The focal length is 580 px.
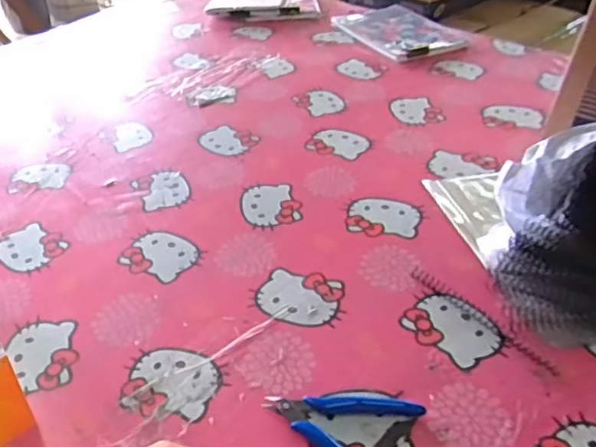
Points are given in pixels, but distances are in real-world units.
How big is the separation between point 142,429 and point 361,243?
316 millimetres

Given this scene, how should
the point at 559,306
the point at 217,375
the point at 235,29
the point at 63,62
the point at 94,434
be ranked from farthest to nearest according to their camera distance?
the point at 235,29
the point at 63,62
the point at 559,306
the point at 217,375
the point at 94,434

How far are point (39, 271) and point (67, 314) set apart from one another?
0.081 m

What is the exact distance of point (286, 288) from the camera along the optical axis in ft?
1.997

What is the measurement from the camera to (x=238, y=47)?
1.097 m

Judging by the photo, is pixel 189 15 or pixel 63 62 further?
pixel 189 15

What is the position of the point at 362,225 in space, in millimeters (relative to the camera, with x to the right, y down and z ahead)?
(69, 1, 695)

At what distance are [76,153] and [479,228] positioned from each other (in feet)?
1.728

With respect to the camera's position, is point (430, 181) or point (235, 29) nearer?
point (430, 181)

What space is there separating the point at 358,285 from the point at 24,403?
0.337m

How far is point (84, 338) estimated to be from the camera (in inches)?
21.26

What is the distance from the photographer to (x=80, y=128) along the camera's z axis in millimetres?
836

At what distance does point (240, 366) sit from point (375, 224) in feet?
0.822

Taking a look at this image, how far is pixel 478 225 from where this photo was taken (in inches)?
27.87

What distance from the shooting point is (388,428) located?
1.634 feet

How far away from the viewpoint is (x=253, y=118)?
0.882 meters

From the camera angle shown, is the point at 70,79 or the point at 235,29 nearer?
the point at 70,79

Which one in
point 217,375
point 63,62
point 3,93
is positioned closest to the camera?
point 217,375

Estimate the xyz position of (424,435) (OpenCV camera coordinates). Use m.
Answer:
(0.095, 0.166, 0.496)

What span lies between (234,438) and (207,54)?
77.5 cm

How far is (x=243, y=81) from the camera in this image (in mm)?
973

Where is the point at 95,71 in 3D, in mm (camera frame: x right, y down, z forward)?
(-367, -277, 1004)

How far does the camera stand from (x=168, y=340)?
545 millimetres
